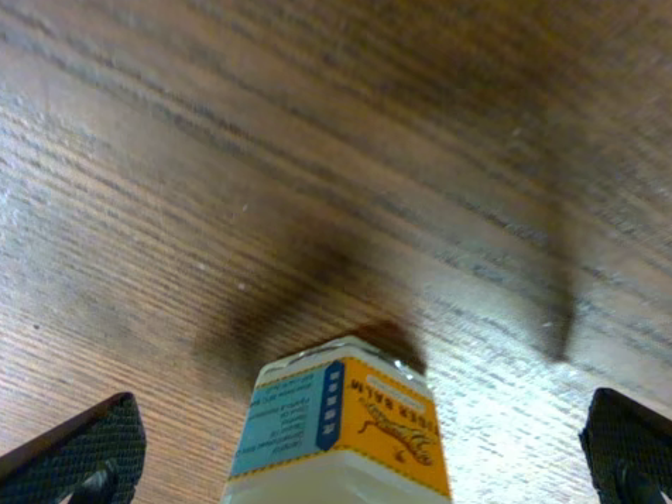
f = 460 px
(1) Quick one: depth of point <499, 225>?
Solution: ~8.7 centimetres
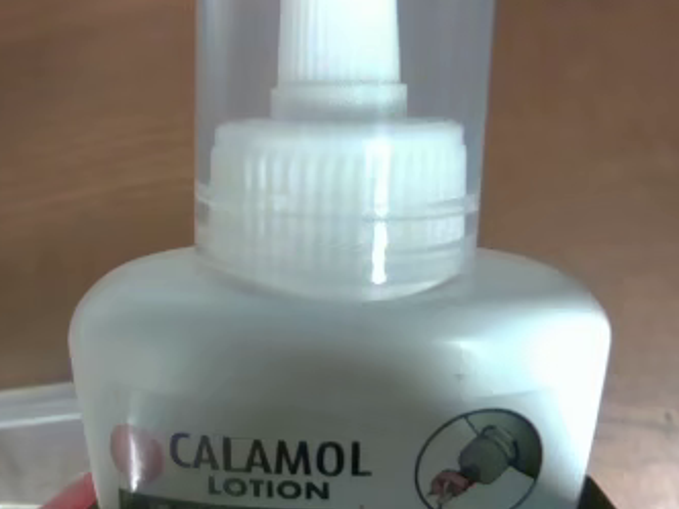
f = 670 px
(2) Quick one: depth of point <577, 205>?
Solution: ~34.3 centimetres
